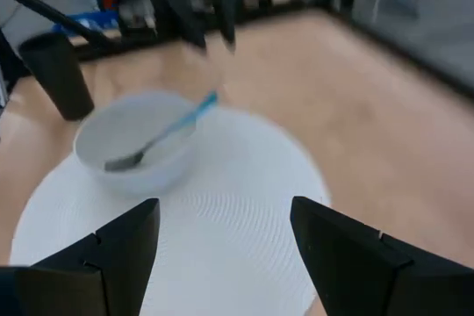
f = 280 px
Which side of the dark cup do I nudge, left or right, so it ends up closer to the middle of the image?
Left

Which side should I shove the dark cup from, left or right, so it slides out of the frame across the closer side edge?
Right

